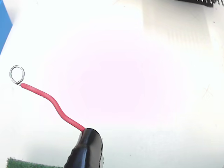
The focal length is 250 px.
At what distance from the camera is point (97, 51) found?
10.82 inches

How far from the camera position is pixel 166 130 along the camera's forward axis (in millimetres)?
238

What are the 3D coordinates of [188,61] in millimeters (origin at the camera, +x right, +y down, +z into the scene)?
(91, -27, 275)

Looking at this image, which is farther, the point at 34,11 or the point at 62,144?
the point at 34,11

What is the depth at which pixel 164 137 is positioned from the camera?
23.5 centimetres

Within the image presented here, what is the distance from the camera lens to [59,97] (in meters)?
0.248

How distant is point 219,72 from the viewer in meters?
0.271

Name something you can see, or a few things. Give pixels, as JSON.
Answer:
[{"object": "small metal ring", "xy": [16, 75]}, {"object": "red wire", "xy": [53, 100]}]

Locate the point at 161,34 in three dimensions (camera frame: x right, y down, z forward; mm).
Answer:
(61, -62, 290)

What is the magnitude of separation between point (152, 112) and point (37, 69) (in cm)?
13.5

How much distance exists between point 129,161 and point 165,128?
50 millimetres

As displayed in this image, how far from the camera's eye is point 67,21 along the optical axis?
0.961ft

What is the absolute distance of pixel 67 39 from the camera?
0.280 metres

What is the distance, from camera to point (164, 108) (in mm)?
248

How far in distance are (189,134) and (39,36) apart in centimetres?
20.7

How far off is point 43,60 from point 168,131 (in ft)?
0.518
